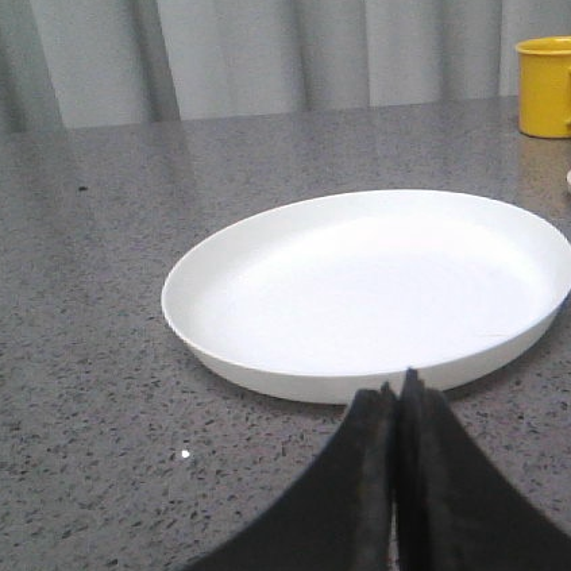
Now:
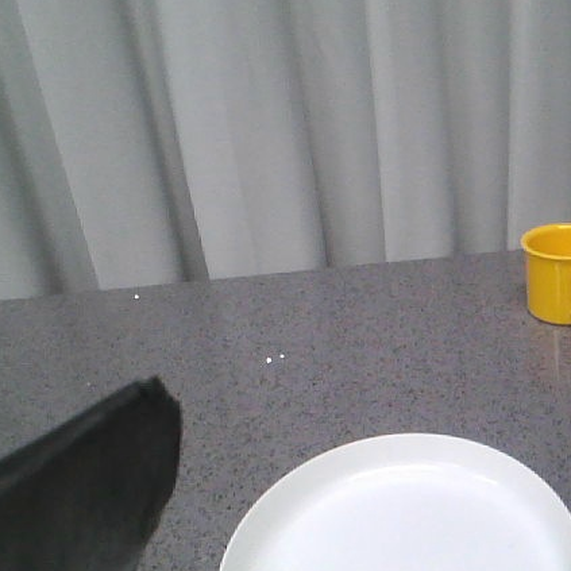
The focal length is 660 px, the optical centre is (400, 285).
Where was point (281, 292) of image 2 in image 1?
[257, 126]
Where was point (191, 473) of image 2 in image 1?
[147, 237]
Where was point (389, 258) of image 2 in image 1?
[373, 103]
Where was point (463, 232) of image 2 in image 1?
[453, 79]
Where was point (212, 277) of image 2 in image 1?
[185, 118]
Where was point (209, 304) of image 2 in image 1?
[180, 135]
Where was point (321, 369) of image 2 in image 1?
[296, 171]
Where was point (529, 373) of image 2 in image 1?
[519, 168]
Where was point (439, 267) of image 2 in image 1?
[426, 109]
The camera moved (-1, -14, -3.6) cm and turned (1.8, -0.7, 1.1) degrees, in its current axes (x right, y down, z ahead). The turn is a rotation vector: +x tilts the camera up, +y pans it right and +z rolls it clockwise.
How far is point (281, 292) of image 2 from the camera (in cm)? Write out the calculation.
Same point in image 1: (257, 126)
Lens distortion: small
Corrected for the turn = (257, 126) rotated by (-1.8, 0.7, -1.1) degrees = (264, 151)
Parallax in y = 151 - 292 = -141 px
Pixels from centre = 151 - 285 = -134 px
Depth = (focal length * move down - pixels from centre * move ahead) / parallax = (660 * (-14) - (-134) * (-3.6)) / (-141) = (-9240 - 482.4) / (-141) = -9722.4 / (-141) = 69.0 cm
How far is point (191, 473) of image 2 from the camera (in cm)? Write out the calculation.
Same point in image 1: (147, 237)
Lens distortion: small
Corrected for the turn = (147, 237) rotated by (-1.8, 0.7, -1.1) degrees = (156, 263)
Parallax in y = 263 - 473 = -210 px
Pixels from centre = 263 - 285 = -22 px
Depth = (focal length * move down - pixels from centre * move ahead) / parallax = (660 * (-14) - (-22) * (-3.6)) / (-210) = (-9240 - 79.2) / (-210) = -9319.2 / (-210) = 44.4 cm
